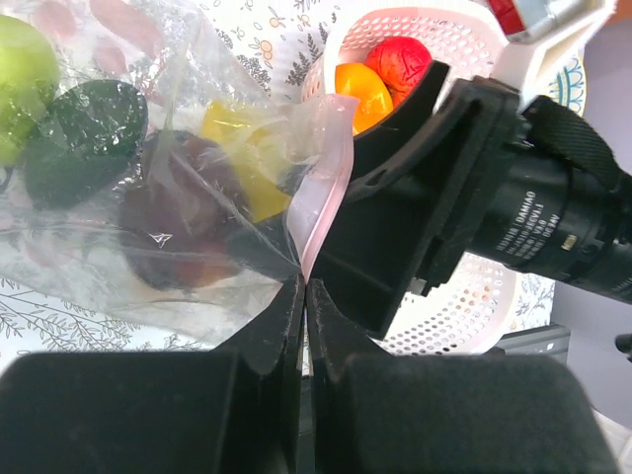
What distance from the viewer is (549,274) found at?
176 mm

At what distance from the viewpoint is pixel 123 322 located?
0.318 m

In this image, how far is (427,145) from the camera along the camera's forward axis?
0.418 feet

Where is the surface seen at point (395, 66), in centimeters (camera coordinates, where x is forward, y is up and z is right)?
(34.8, 15.7, 7.9)

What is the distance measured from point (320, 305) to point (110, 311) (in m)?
0.259

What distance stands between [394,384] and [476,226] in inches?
5.33

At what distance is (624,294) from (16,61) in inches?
13.64

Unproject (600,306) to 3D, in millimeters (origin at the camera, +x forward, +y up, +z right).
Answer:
(643, -111, 492)

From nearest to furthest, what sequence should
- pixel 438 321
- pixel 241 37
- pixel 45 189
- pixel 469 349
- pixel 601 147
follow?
pixel 601 147
pixel 45 189
pixel 241 37
pixel 469 349
pixel 438 321

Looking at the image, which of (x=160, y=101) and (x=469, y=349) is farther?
(x=469, y=349)

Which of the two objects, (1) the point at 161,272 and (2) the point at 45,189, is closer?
(2) the point at 45,189

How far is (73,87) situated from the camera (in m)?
0.246

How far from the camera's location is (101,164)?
0.261 m

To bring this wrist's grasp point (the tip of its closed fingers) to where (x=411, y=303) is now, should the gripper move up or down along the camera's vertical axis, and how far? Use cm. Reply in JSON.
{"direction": "down", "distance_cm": 6.0}

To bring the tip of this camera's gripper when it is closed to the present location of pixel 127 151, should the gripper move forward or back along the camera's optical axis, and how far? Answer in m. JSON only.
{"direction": "forward", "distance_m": 0.117}

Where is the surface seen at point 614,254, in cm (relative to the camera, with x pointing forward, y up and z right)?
(16.0, -0.6, 12.8)

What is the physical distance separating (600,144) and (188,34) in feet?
0.965

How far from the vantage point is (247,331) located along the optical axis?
92 millimetres

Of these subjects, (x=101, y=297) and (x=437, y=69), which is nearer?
(x=437, y=69)

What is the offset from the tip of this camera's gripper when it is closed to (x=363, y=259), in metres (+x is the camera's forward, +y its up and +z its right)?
(0.005, 0.011, 0.023)

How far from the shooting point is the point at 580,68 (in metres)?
0.515

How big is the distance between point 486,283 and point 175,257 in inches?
14.17

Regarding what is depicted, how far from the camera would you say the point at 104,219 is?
283 millimetres

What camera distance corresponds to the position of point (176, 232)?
0.996 feet

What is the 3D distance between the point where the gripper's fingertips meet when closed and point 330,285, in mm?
16

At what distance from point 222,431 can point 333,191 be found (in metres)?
0.123

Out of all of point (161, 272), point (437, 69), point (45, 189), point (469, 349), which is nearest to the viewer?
point (437, 69)
